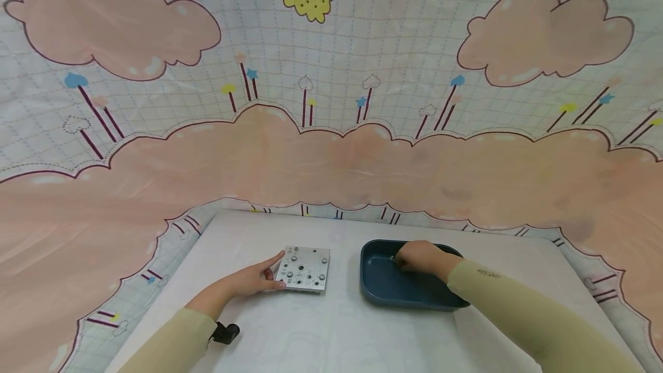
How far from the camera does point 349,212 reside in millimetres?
737

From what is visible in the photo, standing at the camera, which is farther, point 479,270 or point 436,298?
point 436,298

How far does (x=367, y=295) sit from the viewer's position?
568 mm

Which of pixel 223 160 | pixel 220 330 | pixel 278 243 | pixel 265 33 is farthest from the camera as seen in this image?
pixel 278 243

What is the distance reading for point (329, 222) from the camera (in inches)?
30.24

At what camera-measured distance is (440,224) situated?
726 millimetres

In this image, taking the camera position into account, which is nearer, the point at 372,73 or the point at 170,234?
the point at 372,73

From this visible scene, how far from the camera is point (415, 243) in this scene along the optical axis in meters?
0.574

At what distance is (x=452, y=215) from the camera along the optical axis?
691 mm

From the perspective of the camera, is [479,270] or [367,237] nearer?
[479,270]

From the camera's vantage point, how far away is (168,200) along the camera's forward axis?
562mm

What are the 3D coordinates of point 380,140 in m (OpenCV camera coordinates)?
(0.089, -0.106, 0.521)

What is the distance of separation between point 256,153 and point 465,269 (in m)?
0.490

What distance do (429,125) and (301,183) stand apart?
338 millimetres

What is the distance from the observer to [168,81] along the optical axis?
397mm

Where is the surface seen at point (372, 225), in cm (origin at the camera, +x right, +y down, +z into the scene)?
(10.5, 13.1, 76.1)

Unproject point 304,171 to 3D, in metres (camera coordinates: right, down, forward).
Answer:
(-0.081, -0.042, 0.596)

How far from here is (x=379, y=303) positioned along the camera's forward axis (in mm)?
555

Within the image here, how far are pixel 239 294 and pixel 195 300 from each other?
3.20 inches

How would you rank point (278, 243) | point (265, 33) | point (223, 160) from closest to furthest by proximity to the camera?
point (265, 33)
point (223, 160)
point (278, 243)

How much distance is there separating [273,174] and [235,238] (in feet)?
0.821

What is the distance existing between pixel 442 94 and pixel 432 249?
346 millimetres

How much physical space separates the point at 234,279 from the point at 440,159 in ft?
1.685
